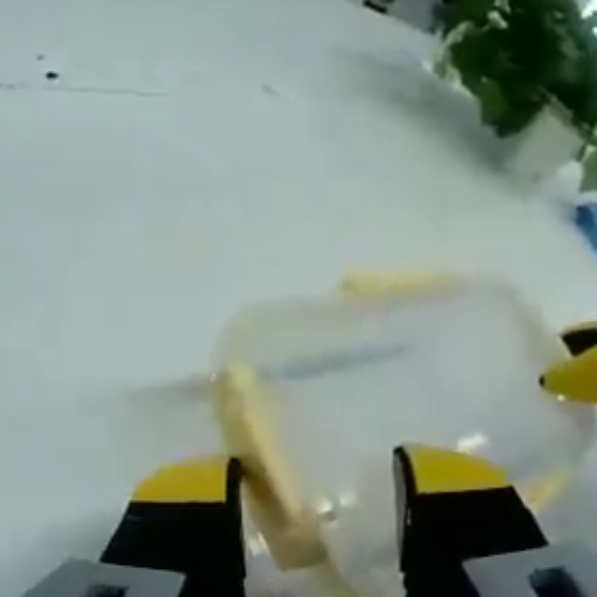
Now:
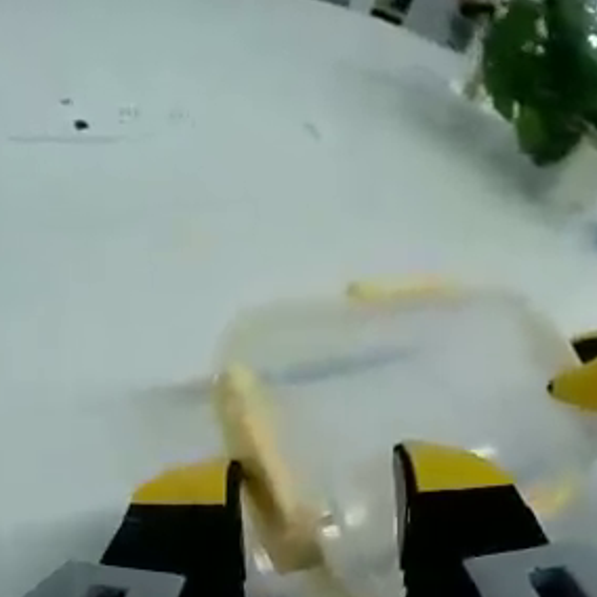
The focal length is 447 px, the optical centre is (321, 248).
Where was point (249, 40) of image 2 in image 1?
[226, 16]
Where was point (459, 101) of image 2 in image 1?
[431, 80]
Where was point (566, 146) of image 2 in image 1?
[527, 115]
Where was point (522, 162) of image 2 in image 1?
[486, 135]
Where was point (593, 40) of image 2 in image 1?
[557, 15]
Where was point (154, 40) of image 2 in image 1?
[136, 13]
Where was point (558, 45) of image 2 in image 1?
[523, 20]
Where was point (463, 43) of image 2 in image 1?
[447, 31]
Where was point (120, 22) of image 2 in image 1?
out of view
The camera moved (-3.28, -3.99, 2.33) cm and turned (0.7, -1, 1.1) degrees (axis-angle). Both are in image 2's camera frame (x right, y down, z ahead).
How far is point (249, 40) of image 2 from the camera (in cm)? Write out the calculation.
Match in image 1: (226, 16)
Lens distortion: too large to triangulate
Depth ≈ 51.6 cm
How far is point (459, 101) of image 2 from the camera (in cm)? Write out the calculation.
Match in image 1: (431, 80)
Lens distortion: too large to triangulate
Depth ≈ 73.5 cm
